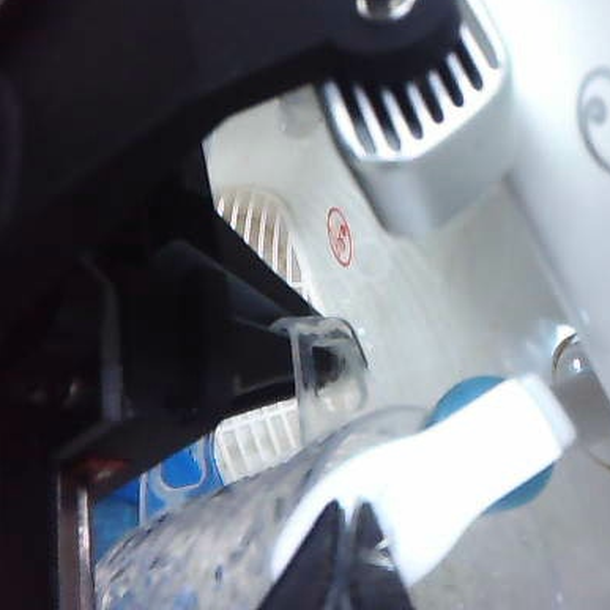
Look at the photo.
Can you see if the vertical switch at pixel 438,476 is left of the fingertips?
no

